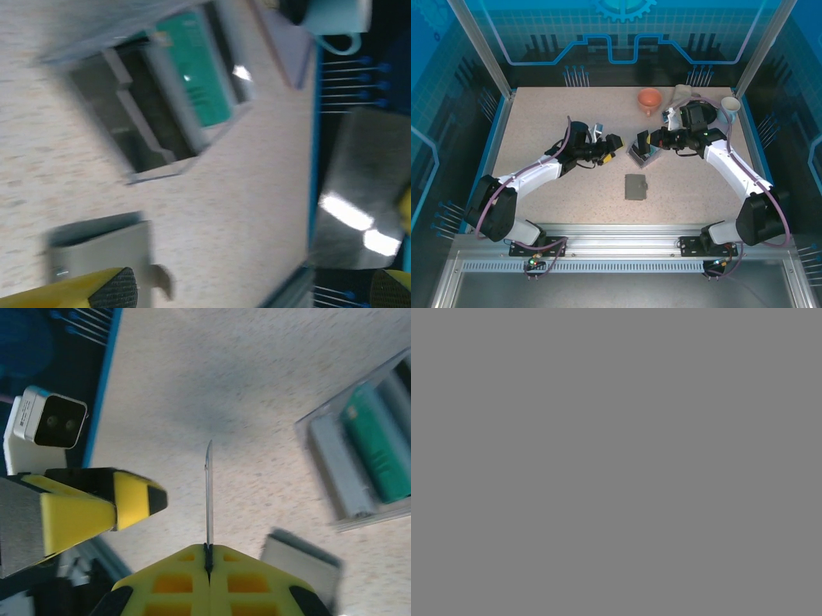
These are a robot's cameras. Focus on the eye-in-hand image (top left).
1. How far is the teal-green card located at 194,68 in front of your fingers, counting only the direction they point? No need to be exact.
approximately 17 centimetres
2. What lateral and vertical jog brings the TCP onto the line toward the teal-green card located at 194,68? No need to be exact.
left: 4 centimetres and up: 4 centimetres
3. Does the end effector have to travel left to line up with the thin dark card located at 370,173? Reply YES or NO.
NO
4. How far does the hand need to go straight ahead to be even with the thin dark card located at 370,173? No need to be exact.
approximately 6 centimetres
